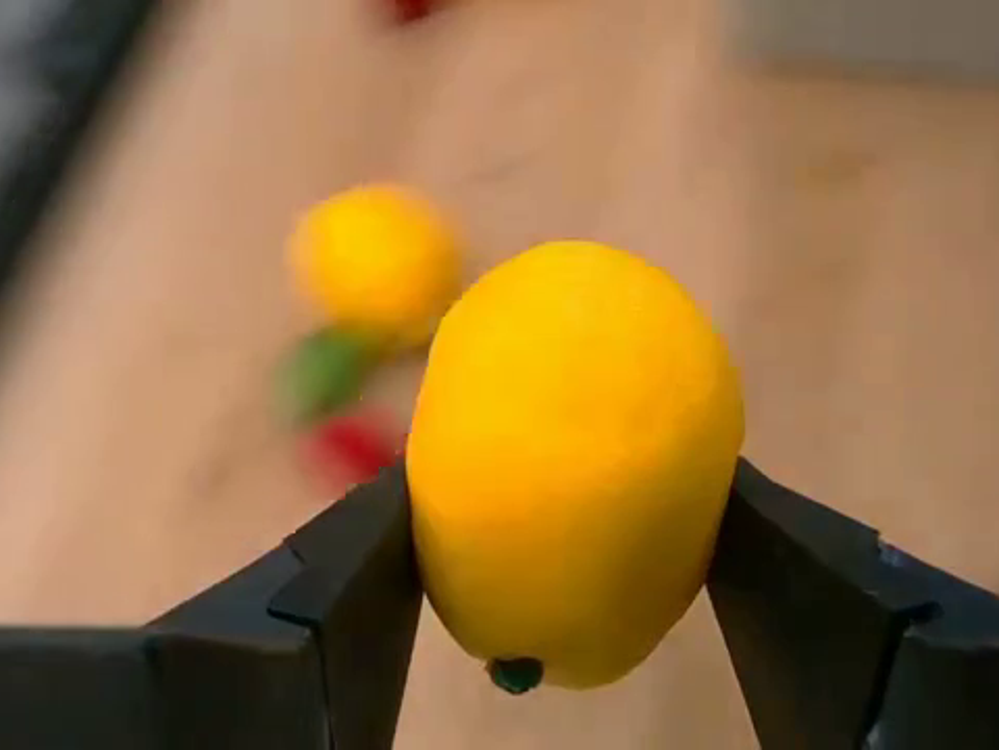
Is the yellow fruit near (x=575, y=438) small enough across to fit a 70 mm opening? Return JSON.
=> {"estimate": true}
